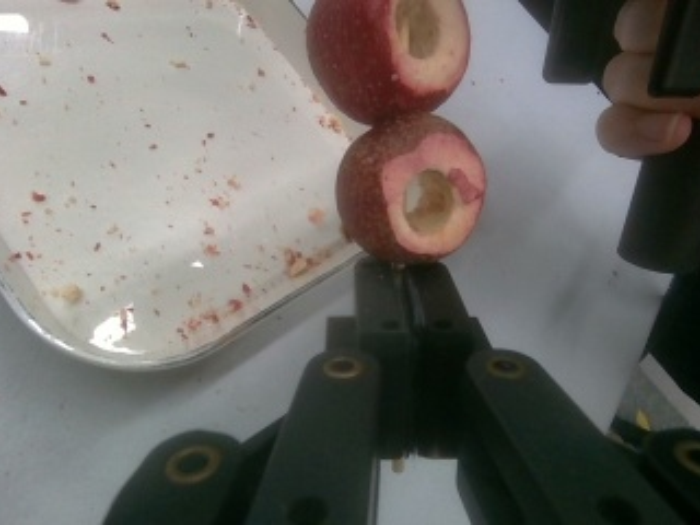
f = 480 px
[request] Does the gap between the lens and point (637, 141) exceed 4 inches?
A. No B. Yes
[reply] B
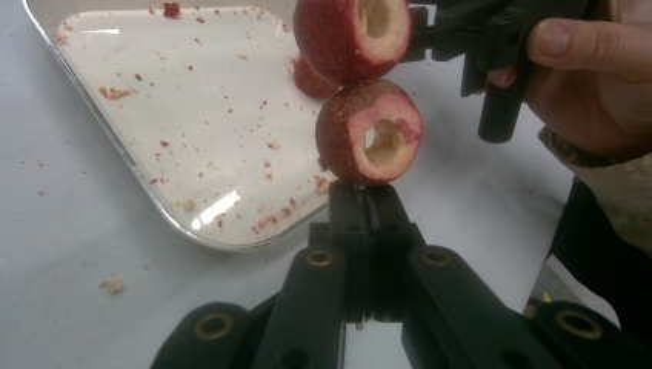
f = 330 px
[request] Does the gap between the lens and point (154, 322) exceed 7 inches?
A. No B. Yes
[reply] A
